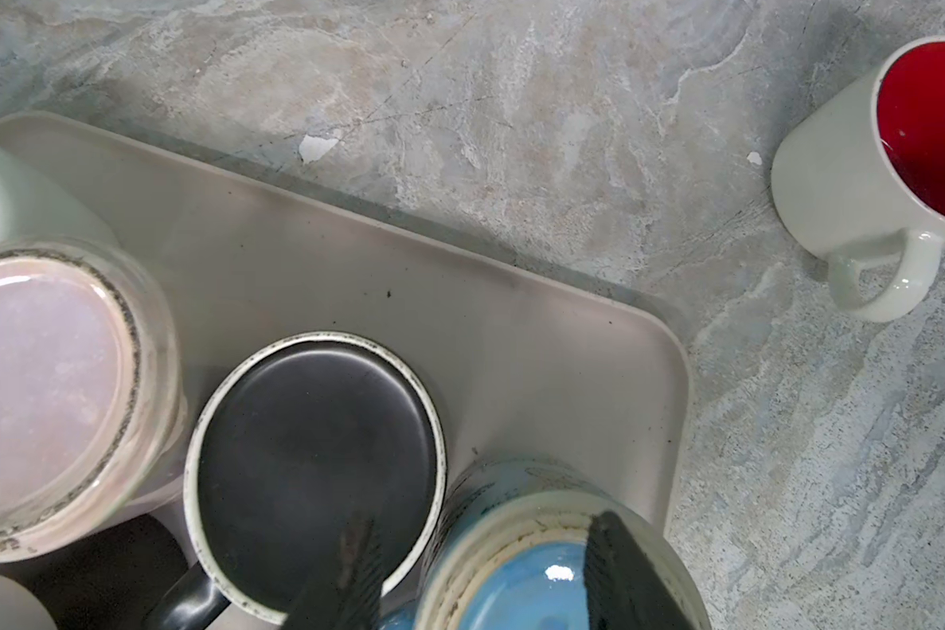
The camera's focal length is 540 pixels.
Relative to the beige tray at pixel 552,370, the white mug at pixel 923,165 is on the right in the image.
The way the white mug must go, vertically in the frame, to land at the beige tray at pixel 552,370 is down.
